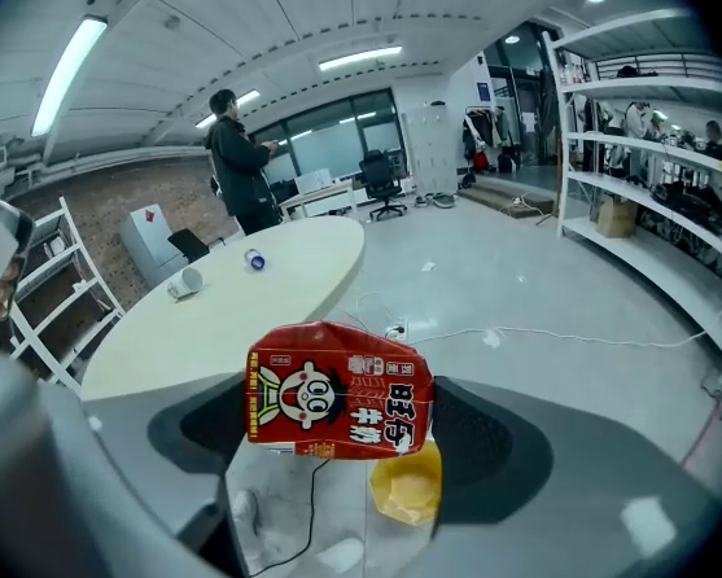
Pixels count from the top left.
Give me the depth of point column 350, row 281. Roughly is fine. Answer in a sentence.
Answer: The range from the camera to point column 350, row 281 is 0.33 m.
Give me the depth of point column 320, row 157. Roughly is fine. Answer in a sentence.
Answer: The range from the camera to point column 320, row 157 is 4.11 m.
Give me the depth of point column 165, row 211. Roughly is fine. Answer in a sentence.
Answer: The range from the camera to point column 165, row 211 is 2.43 m.
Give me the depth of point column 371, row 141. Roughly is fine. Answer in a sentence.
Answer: The range from the camera to point column 371, row 141 is 3.95 m.
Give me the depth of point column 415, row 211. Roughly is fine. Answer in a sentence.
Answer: The range from the camera to point column 415, row 211 is 3.12 m.
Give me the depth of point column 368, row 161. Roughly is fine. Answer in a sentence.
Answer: The range from the camera to point column 368, row 161 is 2.99 m.
